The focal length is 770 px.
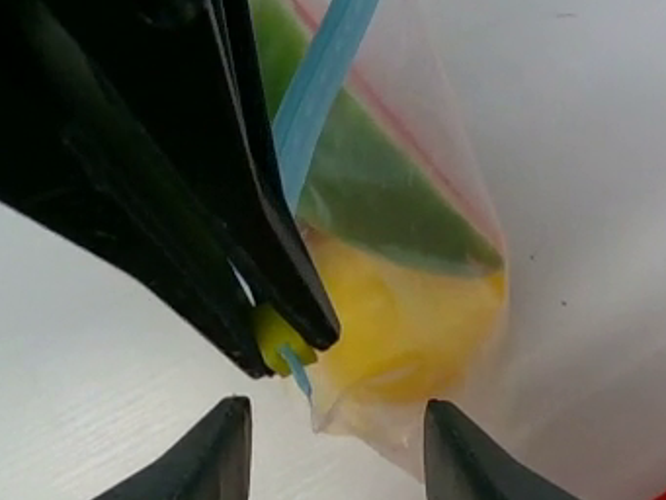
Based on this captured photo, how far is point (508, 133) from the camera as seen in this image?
1.155 ft

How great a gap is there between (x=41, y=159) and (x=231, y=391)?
24.0cm

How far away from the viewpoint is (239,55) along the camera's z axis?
0.473 ft

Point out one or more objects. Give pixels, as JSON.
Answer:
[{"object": "yellow fruit", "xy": [405, 329]}, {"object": "watermelon wedge", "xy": [368, 174]}]

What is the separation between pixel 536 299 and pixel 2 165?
260mm

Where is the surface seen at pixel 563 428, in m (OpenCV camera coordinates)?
(0.092, 0.072, 0.300)

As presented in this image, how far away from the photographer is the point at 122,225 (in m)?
0.109

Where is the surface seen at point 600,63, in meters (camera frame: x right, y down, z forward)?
(0.123, -0.086, 0.358)

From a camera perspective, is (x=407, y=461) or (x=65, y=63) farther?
(x=407, y=461)

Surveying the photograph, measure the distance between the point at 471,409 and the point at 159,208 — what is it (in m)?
0.225

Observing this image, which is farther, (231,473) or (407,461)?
(407,461)

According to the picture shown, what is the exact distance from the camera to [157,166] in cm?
10.8

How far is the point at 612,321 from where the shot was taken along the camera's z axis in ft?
1.028

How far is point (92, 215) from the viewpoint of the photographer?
107 millimetres

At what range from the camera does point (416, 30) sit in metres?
0.378

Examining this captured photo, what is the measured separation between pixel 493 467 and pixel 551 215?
9.69 inches

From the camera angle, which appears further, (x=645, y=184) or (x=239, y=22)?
(x=645, y=184)

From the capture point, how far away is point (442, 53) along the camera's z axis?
372mm
